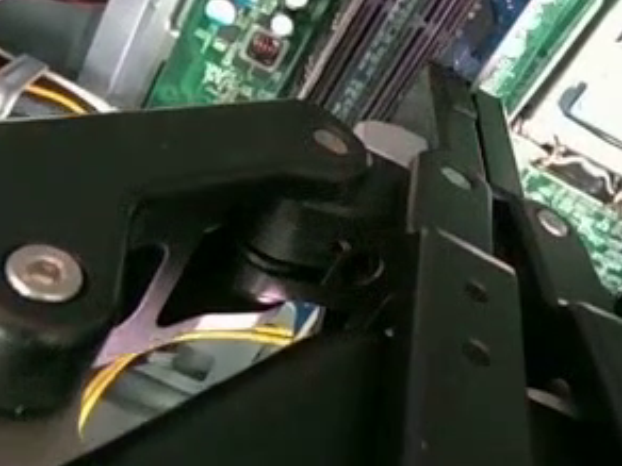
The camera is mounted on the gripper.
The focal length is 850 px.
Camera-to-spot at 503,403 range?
79 mm
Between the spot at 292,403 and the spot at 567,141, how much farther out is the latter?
152 mm
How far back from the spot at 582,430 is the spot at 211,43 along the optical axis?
144 mm
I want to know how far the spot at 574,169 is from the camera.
238 mm
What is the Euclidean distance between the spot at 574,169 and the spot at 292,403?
180 mm
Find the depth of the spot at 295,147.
113 mm
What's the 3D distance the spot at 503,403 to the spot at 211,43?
176 mm
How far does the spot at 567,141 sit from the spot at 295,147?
141 mm
